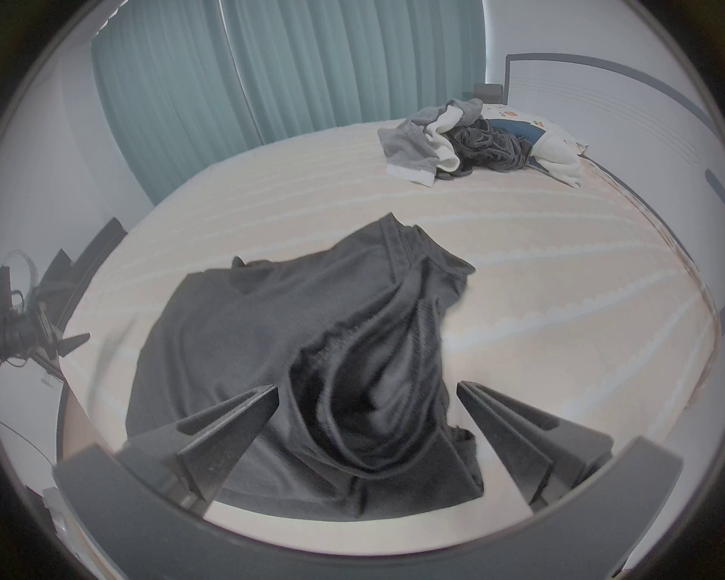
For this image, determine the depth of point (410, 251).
around 16.0 cm
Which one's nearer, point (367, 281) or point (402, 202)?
point (367, 281)
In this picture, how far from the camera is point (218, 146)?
around 117.4 cm
